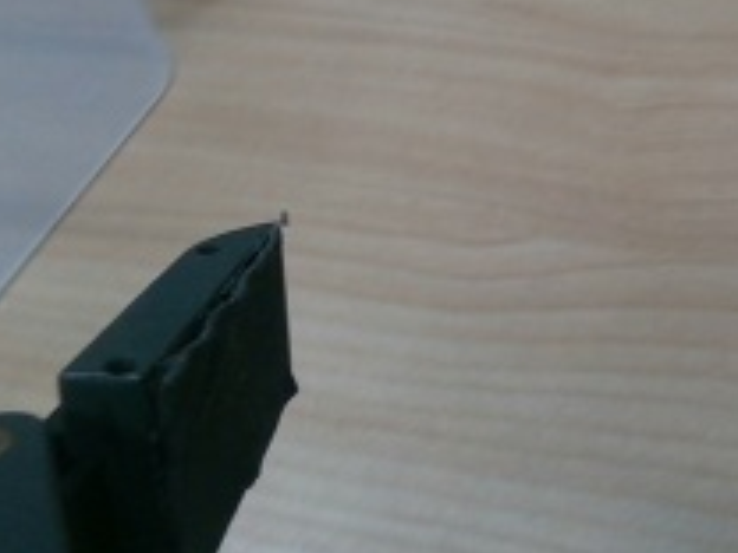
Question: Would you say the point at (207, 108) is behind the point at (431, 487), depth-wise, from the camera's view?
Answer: Yes.

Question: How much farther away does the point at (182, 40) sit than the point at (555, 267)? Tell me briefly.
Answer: 9.7 centimetres, approximately.

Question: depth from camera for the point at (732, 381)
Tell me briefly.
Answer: Roughly 14.0 centimetres from the viewpoint.

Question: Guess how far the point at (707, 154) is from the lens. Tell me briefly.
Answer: Somewhere near 17.8 centimetres.

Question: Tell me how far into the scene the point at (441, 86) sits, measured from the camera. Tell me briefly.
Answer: That's 21.8 centimetres.

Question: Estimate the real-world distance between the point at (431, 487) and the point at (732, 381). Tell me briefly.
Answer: About 6.0 centimetres.

